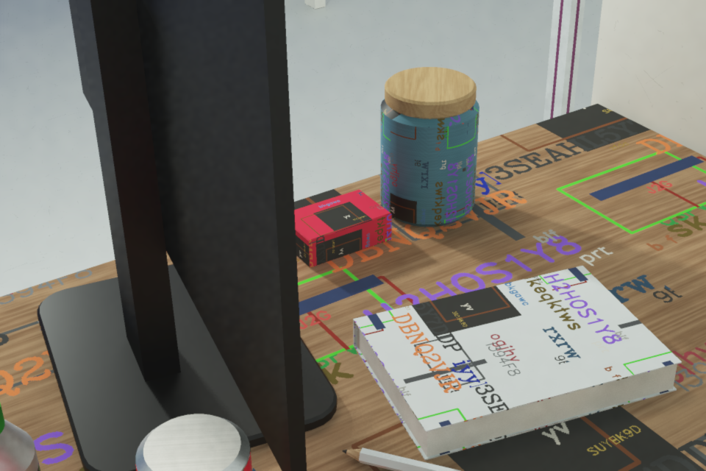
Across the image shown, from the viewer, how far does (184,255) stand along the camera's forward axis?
2.129 feet

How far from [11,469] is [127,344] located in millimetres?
214

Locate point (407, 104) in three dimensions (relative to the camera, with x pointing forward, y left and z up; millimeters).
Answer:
(873, -44, 105)

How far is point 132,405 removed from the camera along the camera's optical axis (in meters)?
0.72

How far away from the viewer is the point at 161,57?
1.925 ft

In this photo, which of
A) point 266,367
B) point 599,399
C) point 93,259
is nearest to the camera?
point 266,367

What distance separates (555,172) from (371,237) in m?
0.21

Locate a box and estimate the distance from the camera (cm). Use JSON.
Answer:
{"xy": [340, 227], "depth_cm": 87.9}

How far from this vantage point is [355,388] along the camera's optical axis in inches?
29.46

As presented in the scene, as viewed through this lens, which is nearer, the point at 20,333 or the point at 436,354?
the point at 436,354

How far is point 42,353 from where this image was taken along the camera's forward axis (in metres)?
0.79

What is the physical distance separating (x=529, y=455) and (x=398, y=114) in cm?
31.6

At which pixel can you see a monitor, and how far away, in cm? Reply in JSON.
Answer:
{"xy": [215, 221], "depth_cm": 55.2}

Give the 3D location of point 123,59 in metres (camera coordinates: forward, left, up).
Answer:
(0.625, 0.132, 0.101)

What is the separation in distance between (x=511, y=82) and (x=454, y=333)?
2594mm

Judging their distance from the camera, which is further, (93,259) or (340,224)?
(93,259)

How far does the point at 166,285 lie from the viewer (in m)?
0.71

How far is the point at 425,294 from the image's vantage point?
0.84 metres

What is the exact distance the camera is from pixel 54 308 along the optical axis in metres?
0.82
